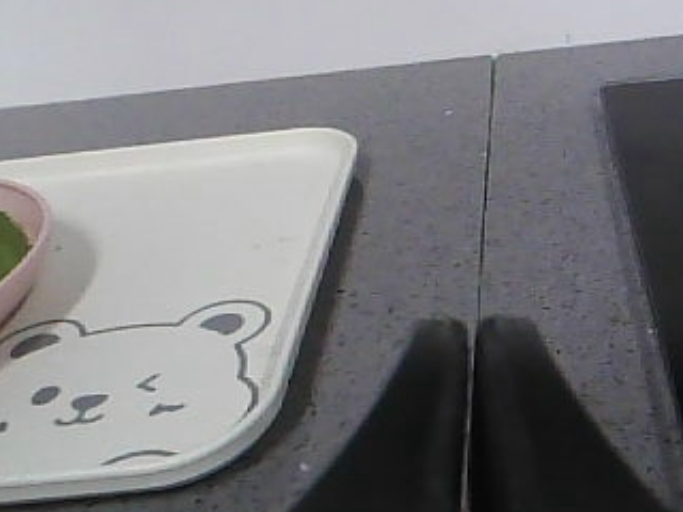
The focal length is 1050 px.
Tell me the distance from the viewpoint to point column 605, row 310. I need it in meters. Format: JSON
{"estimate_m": 0.372}
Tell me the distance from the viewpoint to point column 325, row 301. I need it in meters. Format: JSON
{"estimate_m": 0.415}
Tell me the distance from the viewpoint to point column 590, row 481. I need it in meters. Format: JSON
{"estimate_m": 0.084}
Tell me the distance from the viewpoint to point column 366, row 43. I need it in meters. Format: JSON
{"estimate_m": 0.682}
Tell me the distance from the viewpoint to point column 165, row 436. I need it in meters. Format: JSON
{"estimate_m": 0.353}
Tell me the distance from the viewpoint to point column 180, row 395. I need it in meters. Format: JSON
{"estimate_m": 0.371}
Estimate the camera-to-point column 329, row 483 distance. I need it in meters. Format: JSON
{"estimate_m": 0.087}
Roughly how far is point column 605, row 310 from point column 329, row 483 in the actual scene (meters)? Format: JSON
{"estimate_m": 0.300}
